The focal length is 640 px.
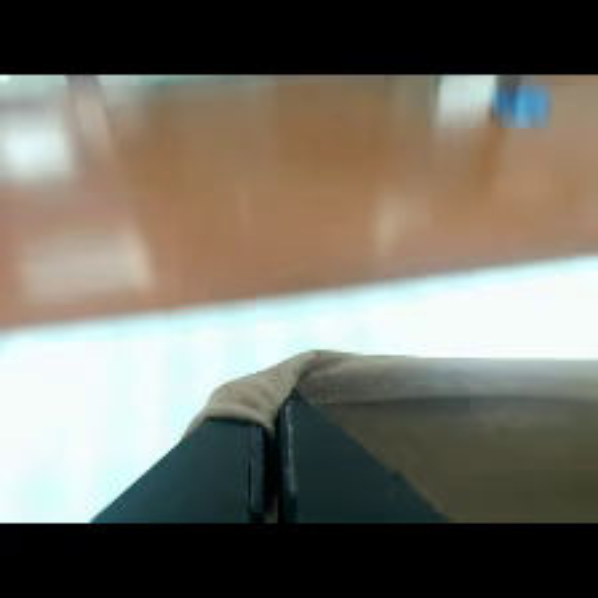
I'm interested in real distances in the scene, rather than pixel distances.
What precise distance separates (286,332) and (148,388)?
0.628ft

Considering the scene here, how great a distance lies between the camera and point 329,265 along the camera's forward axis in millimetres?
909

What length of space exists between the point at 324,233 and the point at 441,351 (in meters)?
0.257

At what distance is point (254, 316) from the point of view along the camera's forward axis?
0.850 m

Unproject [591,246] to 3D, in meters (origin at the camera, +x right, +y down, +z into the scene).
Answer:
(0.446, -0.089, 0.916)

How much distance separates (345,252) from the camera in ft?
3.036

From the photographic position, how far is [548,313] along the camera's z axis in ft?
2.782

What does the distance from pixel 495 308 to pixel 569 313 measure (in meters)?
0.096

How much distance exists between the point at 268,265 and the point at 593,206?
0.502 m

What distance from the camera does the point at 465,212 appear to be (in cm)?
97.1

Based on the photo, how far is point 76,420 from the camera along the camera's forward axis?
2.447 ft

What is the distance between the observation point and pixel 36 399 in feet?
2.511

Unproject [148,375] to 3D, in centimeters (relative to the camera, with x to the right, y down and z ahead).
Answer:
(-16.1, 8.1, 79.1)

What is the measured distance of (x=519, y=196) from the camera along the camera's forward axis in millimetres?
989

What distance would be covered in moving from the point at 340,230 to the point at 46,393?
0.468 metres

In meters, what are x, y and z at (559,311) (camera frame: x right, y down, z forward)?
(0.372, 0.002, 0.849)

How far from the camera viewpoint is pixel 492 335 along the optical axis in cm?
83.0

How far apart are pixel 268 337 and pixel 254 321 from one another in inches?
1.26
